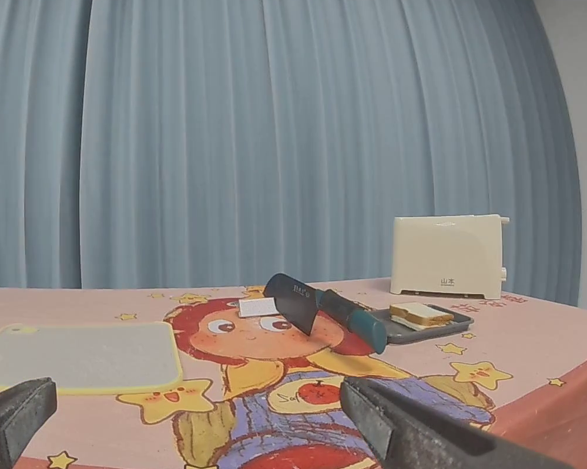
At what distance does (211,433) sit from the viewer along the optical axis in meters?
0.20

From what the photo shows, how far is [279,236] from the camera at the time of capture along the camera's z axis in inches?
50.45

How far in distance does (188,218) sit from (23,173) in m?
0.73

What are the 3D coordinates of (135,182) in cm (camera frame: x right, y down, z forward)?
(-60.2, -20.8, 107.5)

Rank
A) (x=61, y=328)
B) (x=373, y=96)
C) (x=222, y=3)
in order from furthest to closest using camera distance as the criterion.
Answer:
(x=373, y=96)
(x=222, y=3)
(x=61, y=328)

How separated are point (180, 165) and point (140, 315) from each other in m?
0.82

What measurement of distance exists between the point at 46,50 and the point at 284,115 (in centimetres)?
111.5

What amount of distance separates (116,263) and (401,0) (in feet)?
6.56

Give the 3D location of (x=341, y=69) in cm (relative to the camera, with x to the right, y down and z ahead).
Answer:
(25.6, -75.4, 137.5)

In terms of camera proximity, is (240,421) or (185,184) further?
(185,184)

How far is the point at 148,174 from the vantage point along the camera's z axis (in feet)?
3.65

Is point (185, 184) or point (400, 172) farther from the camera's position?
point (400, 172)

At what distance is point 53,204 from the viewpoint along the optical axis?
956 mm

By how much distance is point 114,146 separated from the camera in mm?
1060

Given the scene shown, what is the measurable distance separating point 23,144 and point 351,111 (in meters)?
1.45

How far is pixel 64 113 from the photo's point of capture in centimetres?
95.4

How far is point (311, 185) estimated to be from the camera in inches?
52.57

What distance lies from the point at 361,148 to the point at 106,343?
52.37 inches

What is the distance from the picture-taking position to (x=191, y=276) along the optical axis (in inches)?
46.46

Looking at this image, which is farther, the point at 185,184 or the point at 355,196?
the point at 355,196

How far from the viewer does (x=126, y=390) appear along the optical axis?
229mm

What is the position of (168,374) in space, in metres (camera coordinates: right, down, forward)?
(-0.116, 0.142, 0.270)

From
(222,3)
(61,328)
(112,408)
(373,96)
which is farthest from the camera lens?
(373,96)
